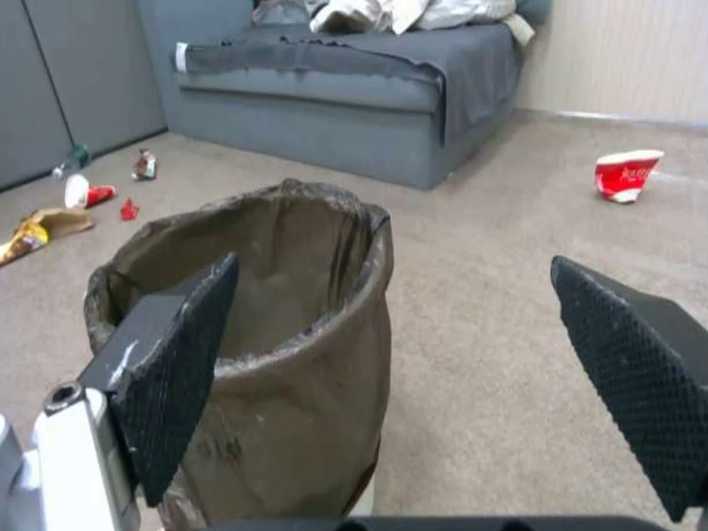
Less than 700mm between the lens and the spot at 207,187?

No.

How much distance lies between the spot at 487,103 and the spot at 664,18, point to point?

Roughly 657mm.

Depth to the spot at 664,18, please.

Roughly 1216mm.

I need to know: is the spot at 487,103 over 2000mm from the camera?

No.

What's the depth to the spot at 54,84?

Roughly 1430mm.

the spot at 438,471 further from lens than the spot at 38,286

No.

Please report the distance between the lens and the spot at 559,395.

Roughly 508mm.

